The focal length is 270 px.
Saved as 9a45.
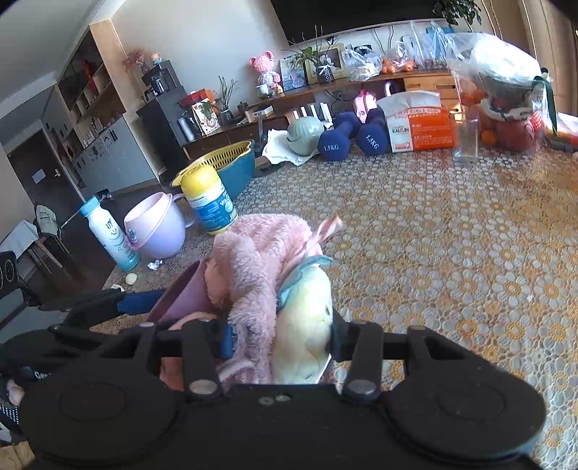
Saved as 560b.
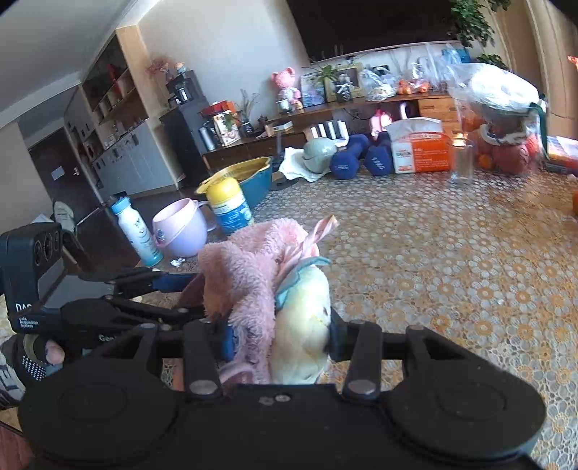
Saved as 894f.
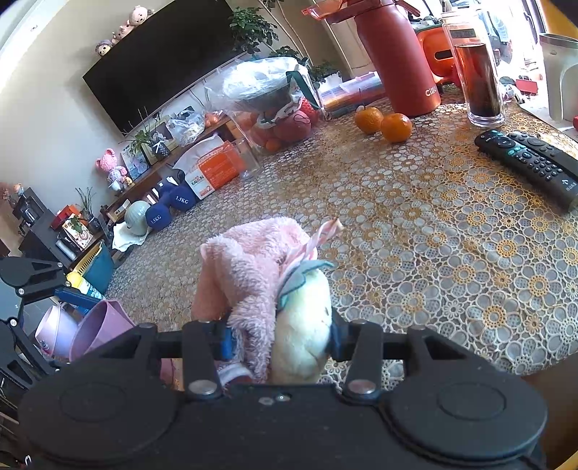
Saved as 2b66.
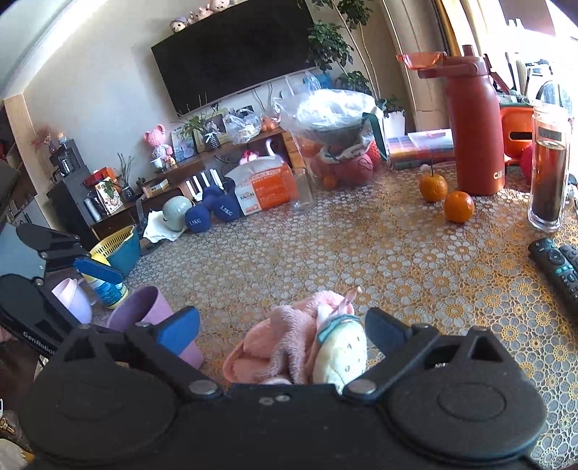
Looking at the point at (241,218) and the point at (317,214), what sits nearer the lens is the point at (317,214).
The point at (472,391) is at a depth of 45 mm.
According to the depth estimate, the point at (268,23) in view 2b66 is 1398 mm from the camera.
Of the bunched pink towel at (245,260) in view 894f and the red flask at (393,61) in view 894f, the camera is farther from the red flask.
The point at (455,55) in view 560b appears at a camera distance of 1096 mm.
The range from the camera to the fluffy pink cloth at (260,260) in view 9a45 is 123 mm.
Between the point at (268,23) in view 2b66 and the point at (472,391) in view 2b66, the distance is 2089 mm.
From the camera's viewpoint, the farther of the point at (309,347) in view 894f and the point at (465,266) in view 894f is the point at (465,266) in view 894f.
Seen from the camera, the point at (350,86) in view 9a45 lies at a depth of 1566 mm.
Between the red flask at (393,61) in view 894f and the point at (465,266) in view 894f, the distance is 374 mm.
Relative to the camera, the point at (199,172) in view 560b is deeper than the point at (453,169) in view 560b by 2309 mm.
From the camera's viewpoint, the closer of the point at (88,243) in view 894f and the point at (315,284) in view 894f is the point at (315,284) in view 894f.
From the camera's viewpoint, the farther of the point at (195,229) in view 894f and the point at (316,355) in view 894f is the point at (195,229) in view 894f.
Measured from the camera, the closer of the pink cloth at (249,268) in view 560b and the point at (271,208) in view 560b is the pink cloth at (249,268) in view 560b.
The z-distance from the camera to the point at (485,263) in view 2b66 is 266 mm.
